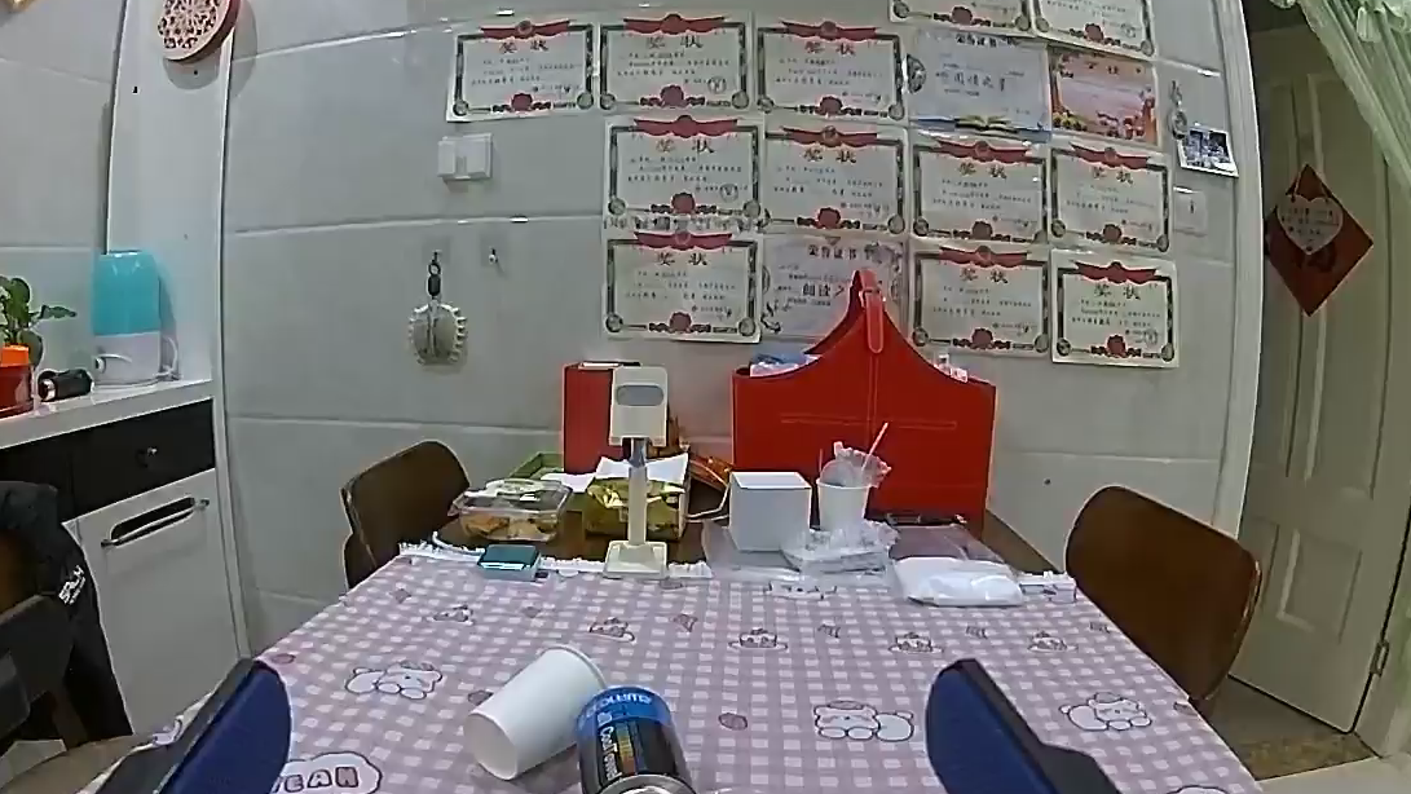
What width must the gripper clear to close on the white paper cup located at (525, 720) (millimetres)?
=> Around 60 mm across.
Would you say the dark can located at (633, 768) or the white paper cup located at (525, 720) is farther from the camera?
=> My answer is the white paper cup.
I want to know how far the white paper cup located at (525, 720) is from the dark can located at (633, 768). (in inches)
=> approx 4.2 in
